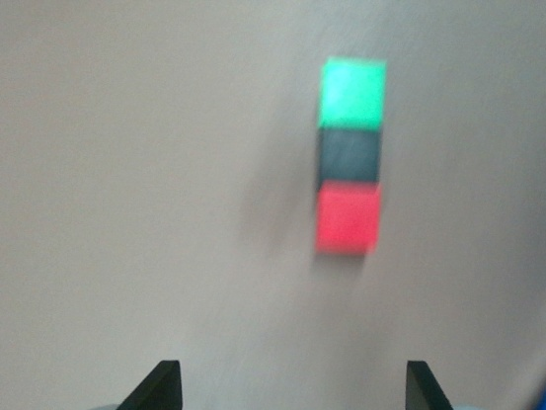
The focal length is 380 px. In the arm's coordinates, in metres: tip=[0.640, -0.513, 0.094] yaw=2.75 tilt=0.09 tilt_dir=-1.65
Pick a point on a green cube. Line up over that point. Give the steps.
Green cube: pixel (351, 93)
Spot straight below the gripper: (308, 329)
Offset right in the picture: about 0.031 m
Offset up in the picture: about 0.148 m
Picture right, in the arm's axes = (cos(yaw), sin(yaw)) = (cos(2.75), sin(2.75)) = (-0.924, 0.382)
Picture up, in the arm's axes = (-sin(yaw), cos(yaw)) = (-0.382, -0.924)
Move = offset right * picture right + offset up * picture up = 0.031 * (-0.924, 0.382) + 0.148 * (-0.382, -0.924) = (-0.085, -0.125) m
Goal = tip + move = (0.640, -0.513) + (-0.085, -0.125) = (0.555, -0.638) m
Distance to move = sqrt((-0.085)^2 + (-0.125)^2) = 0.151 m
Lined up to begin with (within 0.02 m)? 0.151 >= 0.02, so no
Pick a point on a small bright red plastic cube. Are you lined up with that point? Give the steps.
Small bright red plastic cube: pixel (348, 224)
Spot straight below the gripper: (308, 329)
Offset right in the picture: about 0.026 m
Offset up in the picture: about 0.070 m
Picture right, in the arm's axes = (cos(yaw), sin(yaw)) = (cos(2.75), sin(2.75)) = (-0.924, 0.382)
Picture up, in the arm's axes = (-sin(yaw), cos(yaw)) = (-0.382, -0.924)
Move = offset right * picture right + offset up * picture up = 0.026 * (-0.924, 0.382) + 0.070 * (-0.382, -0.924) = (-0.051, -0.055) m
Goal = tip + move = (0.640, -0.513) + (-0.051, -0.055) = (0.589, -0.568) m
Distance to move = sqrt((-0.051)^2 + (-0.055)^2) = 0.075 m
Lined up (within 0.02 m)? 0.075 >= 0.02, so no
